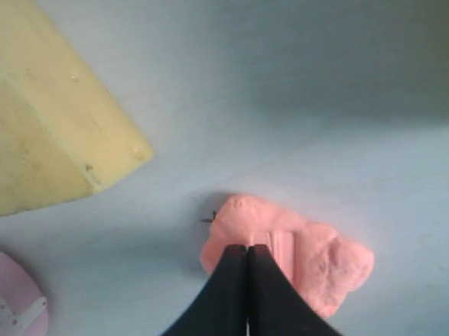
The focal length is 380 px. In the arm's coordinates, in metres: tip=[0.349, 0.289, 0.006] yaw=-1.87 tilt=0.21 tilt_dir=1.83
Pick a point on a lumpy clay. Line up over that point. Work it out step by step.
Lumpy clay: pixel (321, 259)
Spot straight below the gripper: (259, 224)
Offset right in the picture ≈ 0.023 m
Offset up in the picture ≈ -0.001 m
Picture right, in the arm's axes = (cos(yaw), sin(yaw)) = (cos(-1.87), sin(-1.87)) = (-0.295, -0.956)
Picture up, in the arm's axes = (-sin(yaw), cos(yaw)) = (0.956, -0.295)
Move = offset right × picture right + offset up × picture up = 0.023 × (-0.295, -0.956) + (-0.001) × (0.956, -0.295) = (-0.008, -0.022) m
Goal = tip + move = (0.349, 0.289) + (-0.008, -0.022) = (0.341, 0.267) m
Distance to move = √((-0.008)² + (-0.022)²) = 0.023 m
Lined up to begin with (within 0.02 m)? 0.023 ≥ 0.02, so no
